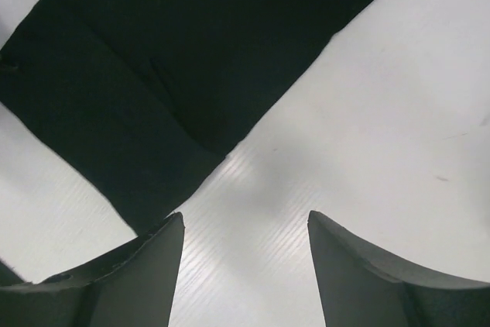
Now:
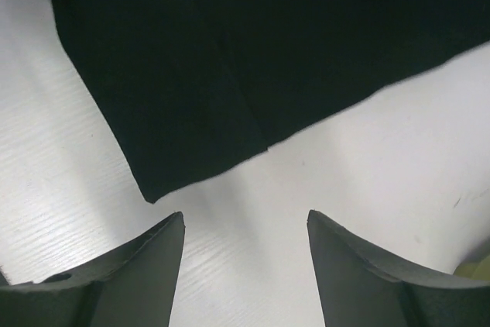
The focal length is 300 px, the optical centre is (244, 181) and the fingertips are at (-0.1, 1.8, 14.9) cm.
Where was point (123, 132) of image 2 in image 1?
[98, 181]
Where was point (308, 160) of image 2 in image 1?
[278, 144]
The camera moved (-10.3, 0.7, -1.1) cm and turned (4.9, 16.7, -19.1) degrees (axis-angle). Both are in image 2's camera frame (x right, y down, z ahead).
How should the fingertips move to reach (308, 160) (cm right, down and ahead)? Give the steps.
Match in image 1: (278, 144)
Lens distortion: small
Without the rotation = (278, 144) rotated by (-4.9, -16.7, 19.1) degrees = (198, 168)
Disparity in x = 198 - 308 = -110 px
Pixels from centre = 198 - 244 = -46 px
Depth = (focal length * move right - pixels from centre * move ahead) / disparity = (300 * (-10.3) - (-46) * (-1.1)) / (-110) = (-3090 - 50.6) / (-110) = -3140.6 / (-110) = 28.6 cm
Right of the camera = (x - centre x) * depth / focal length = (308 - 244) * 28.6 / 300 = 6.1 cm
Down from the camera = (y - centre y) * depth / focal length = (160 - 181) * 28.6 / 300 = -2.0 cm
Offset = (right, down, depth) - fingertips = (6.1, -2.0, 28.6) - (-0.1, 1.8, 14.9) = (6.2, -3.8, 13.7) cm
Would closing now pinch that exact spot? no
